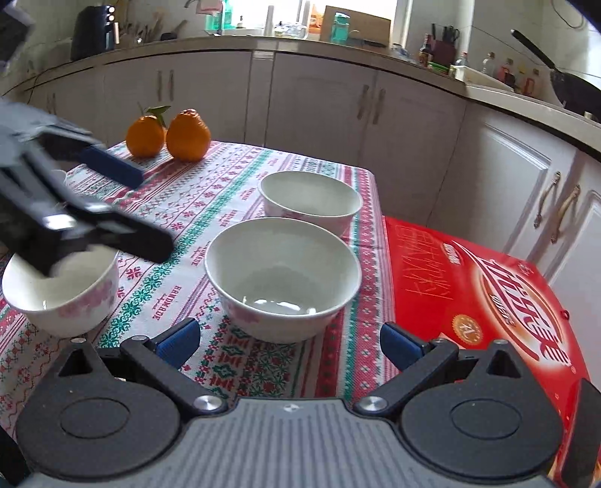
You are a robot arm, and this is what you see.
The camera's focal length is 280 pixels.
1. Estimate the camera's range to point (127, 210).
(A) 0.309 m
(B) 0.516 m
(A)
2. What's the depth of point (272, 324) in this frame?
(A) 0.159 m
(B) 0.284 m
(A)
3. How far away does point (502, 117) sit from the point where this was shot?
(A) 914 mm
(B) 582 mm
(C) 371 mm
(B)
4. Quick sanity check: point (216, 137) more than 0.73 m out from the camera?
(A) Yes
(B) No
(A)
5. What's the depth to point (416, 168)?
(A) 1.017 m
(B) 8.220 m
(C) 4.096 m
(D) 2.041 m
(A)
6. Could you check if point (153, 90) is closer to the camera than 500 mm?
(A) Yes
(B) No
(B)
